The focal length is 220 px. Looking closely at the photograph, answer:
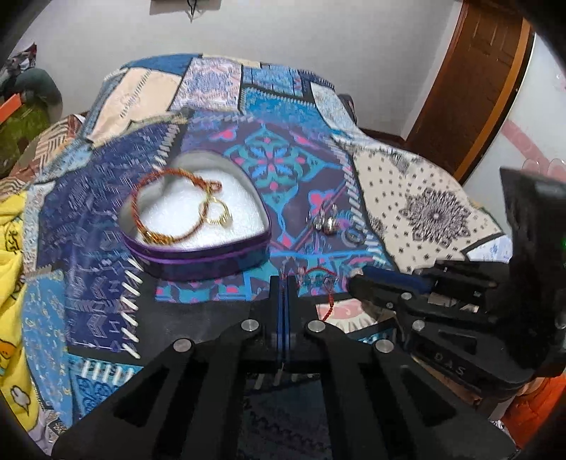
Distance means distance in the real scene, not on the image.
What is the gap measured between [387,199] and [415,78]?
2.034 m

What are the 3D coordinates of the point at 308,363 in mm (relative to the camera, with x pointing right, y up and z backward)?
(9, -48, -66)

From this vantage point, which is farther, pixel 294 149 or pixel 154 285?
pixel 294 149

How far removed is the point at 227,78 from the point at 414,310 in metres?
0.657

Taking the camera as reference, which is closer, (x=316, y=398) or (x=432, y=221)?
(x=316, y=398)

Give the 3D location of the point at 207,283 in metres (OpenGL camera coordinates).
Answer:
(-0.048, -0.035, -0.129)

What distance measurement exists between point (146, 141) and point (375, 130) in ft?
6.909

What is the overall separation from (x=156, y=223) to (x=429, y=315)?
0.175m

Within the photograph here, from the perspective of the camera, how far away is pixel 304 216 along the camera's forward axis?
0.635 ft

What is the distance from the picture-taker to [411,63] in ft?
4.029

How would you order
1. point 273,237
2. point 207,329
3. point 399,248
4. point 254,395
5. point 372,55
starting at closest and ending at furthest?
point 254,395 → point 207,329 → point 273,237 → point 399,248 → point 372,55

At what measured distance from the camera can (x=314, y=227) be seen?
0.191m

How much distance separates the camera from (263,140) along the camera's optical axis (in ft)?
0.748

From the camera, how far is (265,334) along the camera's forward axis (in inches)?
3.03

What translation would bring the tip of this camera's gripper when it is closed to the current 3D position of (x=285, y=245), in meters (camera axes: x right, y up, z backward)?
(0.001, 0.022, -0.036)

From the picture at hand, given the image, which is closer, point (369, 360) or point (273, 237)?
point (369, 360)

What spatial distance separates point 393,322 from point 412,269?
0.076 meters

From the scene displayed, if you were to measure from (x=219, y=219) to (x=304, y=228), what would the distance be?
7.7 cm

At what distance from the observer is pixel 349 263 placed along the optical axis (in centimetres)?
17.6

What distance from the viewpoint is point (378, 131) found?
1837mm

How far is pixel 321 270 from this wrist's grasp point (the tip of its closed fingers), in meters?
0.045

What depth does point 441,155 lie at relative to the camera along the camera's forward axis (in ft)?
4.907

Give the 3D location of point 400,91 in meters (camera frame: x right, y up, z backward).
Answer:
(1.060, 1.235, -1.474)

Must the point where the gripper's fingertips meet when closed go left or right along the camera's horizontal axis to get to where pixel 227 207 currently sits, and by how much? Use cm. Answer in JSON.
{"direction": "left", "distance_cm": 3.8}

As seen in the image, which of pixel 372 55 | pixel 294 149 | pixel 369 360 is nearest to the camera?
pixel 369 360

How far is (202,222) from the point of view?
5.31 inches

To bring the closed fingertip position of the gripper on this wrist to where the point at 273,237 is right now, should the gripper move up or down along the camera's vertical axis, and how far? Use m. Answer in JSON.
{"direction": "up", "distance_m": 0.027}
